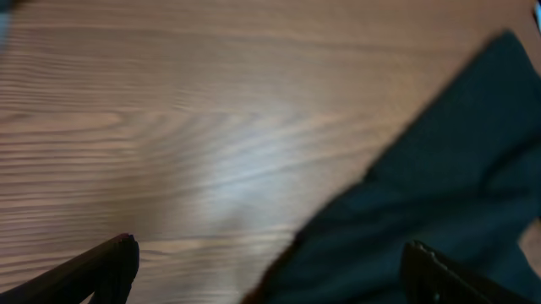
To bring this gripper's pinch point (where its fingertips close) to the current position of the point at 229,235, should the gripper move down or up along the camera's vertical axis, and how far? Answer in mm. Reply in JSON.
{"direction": "down", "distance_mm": 47}

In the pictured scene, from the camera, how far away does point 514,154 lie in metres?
0.367

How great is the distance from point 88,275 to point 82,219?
209mm

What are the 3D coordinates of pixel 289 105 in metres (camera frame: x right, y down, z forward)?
(0.020, -0.052, 0.307)

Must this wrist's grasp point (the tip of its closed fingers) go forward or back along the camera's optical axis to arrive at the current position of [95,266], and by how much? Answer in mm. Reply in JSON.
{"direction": "back", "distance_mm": 22}

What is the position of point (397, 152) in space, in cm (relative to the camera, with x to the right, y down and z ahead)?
(15.3, 0.0, 33.3)

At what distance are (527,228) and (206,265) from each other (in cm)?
40.3

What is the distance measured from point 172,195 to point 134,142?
6.2cm

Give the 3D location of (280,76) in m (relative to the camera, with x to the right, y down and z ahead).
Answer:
(0.010, -0.086, 0.309)

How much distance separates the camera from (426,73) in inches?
14.36

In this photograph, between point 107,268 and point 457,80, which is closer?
point 107,268

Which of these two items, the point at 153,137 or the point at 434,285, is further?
the point at 153,137

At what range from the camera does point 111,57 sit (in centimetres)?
26.6

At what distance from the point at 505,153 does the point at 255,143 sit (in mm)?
346

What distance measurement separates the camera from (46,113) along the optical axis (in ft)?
0.804

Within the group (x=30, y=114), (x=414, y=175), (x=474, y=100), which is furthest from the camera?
(x=474, y=100)

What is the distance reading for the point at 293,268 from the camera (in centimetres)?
26.7

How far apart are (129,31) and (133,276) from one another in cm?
26.3

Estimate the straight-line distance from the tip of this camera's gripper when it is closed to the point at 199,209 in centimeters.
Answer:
18.6

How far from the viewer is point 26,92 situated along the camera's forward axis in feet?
0.799

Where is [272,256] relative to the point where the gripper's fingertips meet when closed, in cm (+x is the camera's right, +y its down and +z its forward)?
(0.2, 7.1, 18.2)

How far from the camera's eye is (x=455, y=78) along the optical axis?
0.376 meters

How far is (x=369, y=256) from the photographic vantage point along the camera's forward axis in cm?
27.9

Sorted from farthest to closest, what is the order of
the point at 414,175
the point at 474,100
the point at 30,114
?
the point at 474,100 > the point at 414,175 > the point at 30,114

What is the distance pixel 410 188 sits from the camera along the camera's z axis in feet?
1.075

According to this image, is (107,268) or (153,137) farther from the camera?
(153,137)

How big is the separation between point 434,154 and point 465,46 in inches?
7.03
